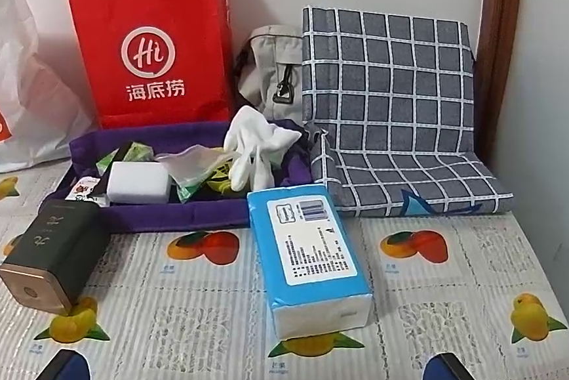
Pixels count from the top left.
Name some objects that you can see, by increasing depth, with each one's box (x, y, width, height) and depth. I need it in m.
- blue tissue pack: [247, 184, 126, 156]; 0.343 m
- purple storage box: [46, 120, 267, 113]; 0.465 m
- white glove: [224, 106, 76, 86]; 0.494 m
- white box: [107, 161, 64, 43]; 0.498 m
- gray plaid folded cushion: [302, 7, 210, 209]; 0.538 m
- beige fabric bag: [233, 25, 70, 100]; 0.593 m

